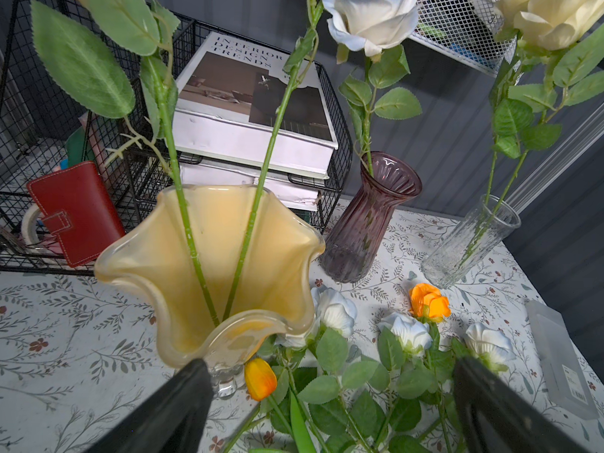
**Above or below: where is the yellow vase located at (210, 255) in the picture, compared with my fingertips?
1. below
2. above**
2

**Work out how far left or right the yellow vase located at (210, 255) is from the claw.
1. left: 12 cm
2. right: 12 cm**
1

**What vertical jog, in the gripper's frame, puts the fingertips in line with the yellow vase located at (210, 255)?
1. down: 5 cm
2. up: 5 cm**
1

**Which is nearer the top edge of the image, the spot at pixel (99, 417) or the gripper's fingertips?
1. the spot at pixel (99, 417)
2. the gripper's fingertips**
2

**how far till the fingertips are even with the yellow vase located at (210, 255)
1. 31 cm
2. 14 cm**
2

